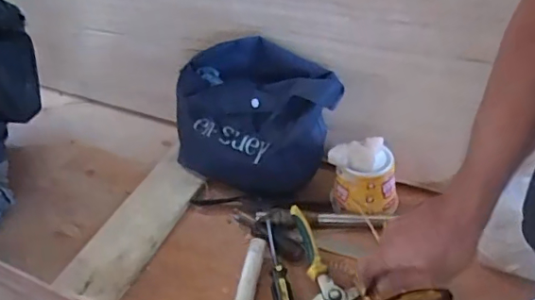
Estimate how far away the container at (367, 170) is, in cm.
73.7
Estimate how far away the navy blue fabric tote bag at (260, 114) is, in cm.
78.7
